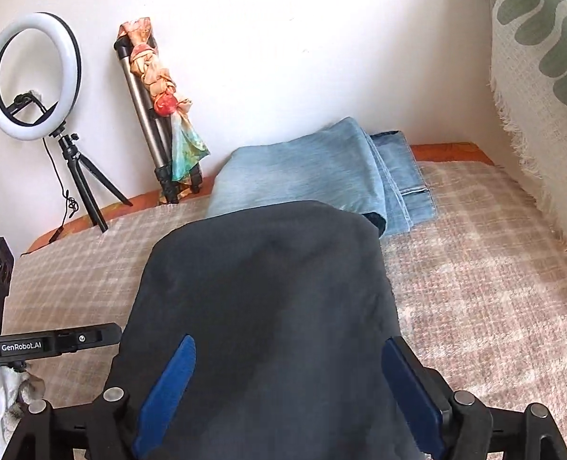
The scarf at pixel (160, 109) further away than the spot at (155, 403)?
yes
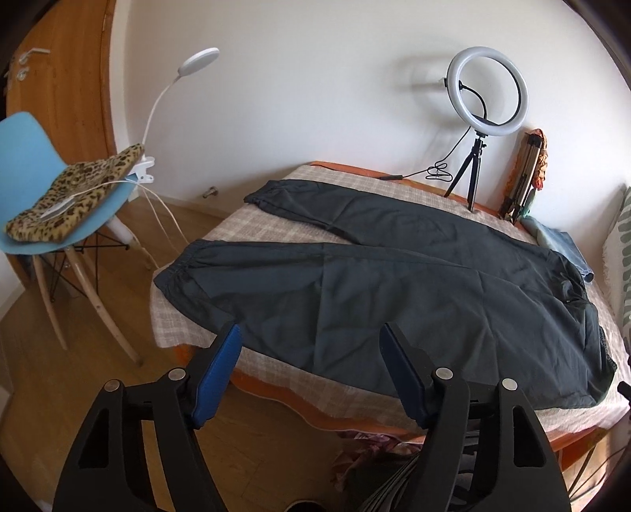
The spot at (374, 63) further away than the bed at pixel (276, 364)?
yes
